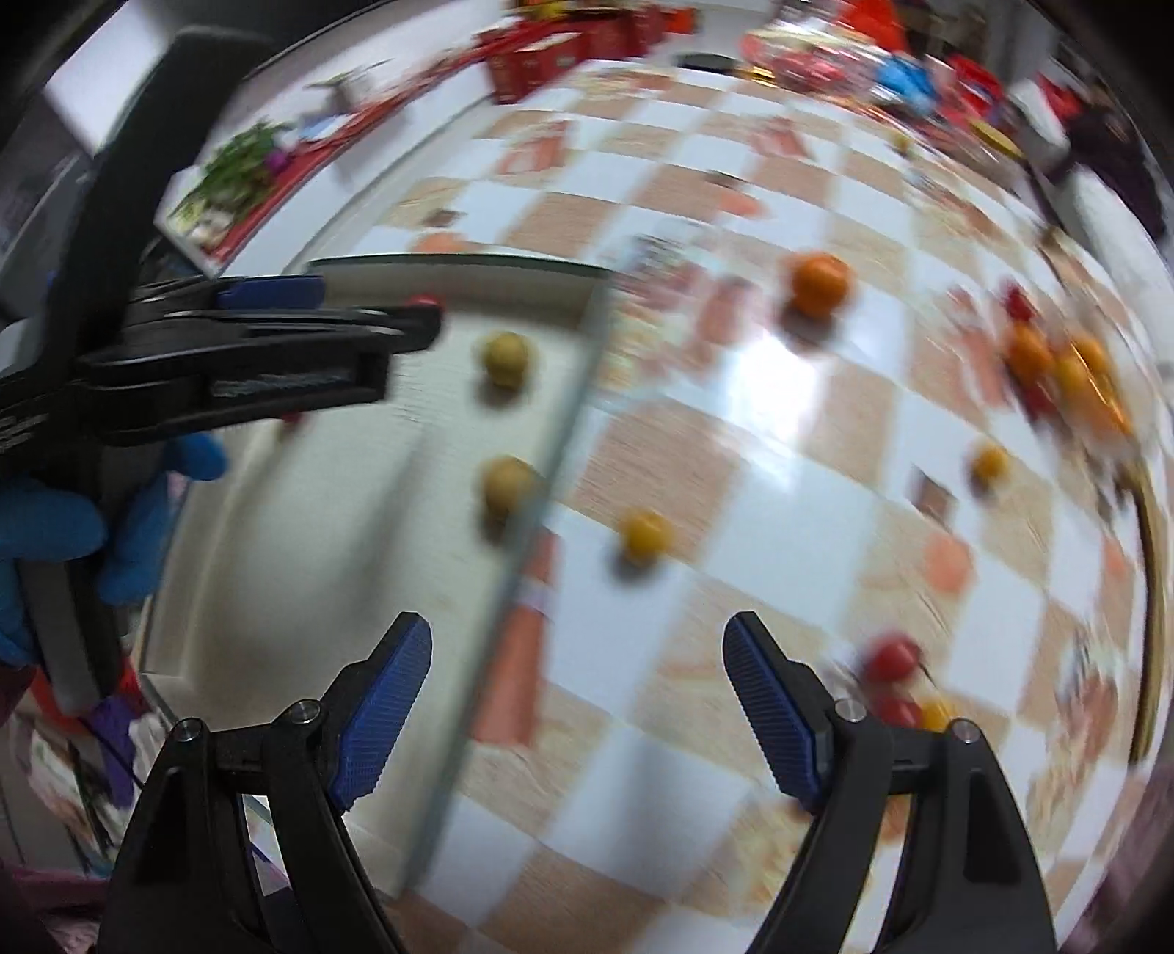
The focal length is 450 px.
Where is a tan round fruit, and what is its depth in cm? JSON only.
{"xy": [507, 352], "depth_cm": 19.2}
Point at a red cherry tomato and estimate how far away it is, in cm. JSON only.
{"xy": [894, 657], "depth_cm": 13.3}
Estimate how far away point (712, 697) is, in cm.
15.9
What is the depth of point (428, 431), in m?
0.211
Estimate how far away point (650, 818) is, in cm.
14.6
